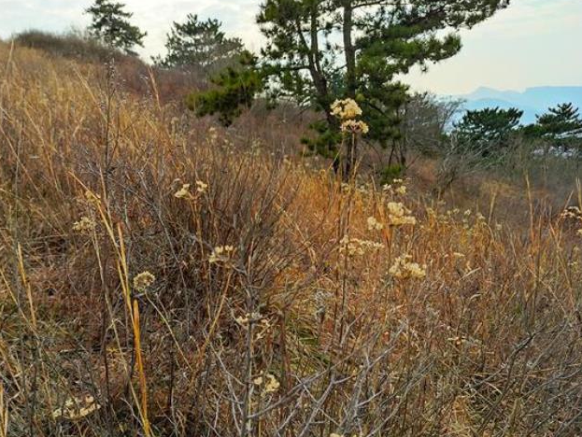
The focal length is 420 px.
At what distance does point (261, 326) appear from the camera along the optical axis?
54.4 inches

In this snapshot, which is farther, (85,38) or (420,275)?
(85,38)

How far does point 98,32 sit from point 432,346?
78.9ft

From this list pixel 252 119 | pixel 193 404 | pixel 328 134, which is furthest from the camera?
pixel 328 134

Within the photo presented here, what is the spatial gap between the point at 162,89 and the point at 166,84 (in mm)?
941

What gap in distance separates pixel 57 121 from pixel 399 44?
619 cm

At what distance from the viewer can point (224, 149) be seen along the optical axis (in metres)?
2.47

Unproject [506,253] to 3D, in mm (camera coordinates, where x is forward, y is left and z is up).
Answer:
(2386, -1192, -195)

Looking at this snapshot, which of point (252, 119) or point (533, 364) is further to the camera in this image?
point (252, 119)

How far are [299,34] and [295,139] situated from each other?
2568 millimetres

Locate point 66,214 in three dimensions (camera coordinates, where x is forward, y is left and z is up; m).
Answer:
(1.92, 1.05, 0.02)

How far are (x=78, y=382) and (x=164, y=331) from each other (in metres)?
0.29

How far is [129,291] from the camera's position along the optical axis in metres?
0.97

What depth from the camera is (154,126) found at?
2.64 meters

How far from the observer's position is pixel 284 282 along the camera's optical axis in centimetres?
181

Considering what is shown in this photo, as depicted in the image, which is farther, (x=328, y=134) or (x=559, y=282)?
(x=328, y=134)

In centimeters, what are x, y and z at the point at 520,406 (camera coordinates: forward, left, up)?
(126, -67, -55)

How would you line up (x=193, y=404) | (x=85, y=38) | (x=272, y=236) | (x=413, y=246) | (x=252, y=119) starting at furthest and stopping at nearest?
(x=85, y=38)
(x=252, y=119)
(x=413, y=246)
(x=272, y=236)
(x=193, y=404)

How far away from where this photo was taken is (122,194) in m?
1.70

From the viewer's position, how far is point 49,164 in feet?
6.75

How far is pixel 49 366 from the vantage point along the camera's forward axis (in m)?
1.10

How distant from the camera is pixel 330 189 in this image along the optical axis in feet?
10.3

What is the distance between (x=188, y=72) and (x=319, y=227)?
16905mm
